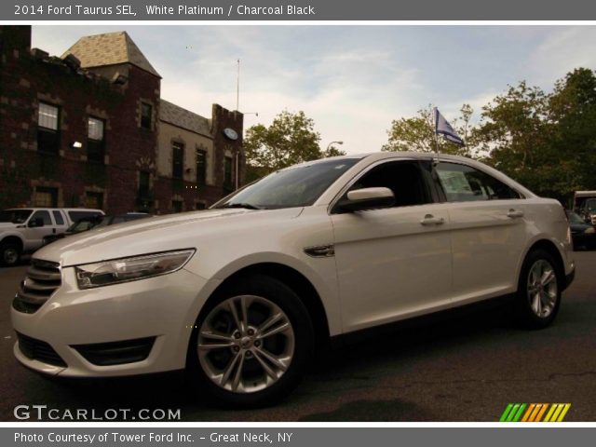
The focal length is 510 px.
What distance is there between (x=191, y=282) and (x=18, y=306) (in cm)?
112

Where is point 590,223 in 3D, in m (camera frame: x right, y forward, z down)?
(10.62, 18.53, 0.02)

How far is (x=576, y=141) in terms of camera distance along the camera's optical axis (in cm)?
3584

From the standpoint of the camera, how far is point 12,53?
1855 centimetres

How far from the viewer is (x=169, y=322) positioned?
2645mm

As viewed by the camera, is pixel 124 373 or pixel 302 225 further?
pixel 302 225

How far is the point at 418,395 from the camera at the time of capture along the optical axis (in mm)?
3139

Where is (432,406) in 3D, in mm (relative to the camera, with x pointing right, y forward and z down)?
(779, 2961, 1060)

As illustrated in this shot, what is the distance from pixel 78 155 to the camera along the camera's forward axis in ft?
70.5

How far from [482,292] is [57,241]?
3.27 metres

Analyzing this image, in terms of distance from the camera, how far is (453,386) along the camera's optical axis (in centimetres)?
330

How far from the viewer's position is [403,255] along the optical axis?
365 centimetres

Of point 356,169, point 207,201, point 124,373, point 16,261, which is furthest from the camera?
point 207,201

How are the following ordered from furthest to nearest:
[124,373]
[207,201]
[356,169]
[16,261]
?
[207,201], [16,261], [356,169], [124,373]

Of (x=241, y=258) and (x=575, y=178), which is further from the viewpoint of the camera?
(x=575, y=178)

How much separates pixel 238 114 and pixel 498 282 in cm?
3197

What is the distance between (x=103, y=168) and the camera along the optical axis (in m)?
22.9

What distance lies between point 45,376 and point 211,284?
996 mm

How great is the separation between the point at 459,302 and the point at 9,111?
19.1 m

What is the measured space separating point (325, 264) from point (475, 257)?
158 cm

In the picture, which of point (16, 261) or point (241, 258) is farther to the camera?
point (16, 261)

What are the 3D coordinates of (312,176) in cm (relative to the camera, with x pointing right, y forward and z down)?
(11, 396, -36)

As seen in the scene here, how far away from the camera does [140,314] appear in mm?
2590
